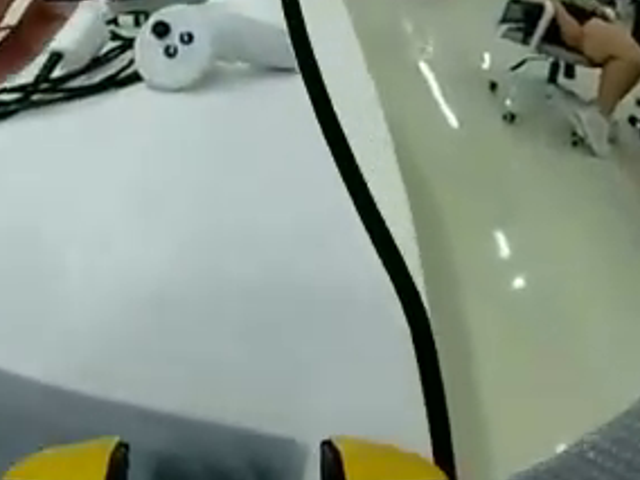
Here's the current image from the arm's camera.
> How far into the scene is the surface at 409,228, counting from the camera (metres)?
0.230 m or so.
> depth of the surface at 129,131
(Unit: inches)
10.9 in from the camera.
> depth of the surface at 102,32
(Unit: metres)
It's 0.351 m away.
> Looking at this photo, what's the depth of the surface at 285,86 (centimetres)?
33.6 cm or so.
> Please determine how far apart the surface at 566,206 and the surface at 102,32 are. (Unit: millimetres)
Straight line: 1816 mm.
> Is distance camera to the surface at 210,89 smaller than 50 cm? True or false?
True
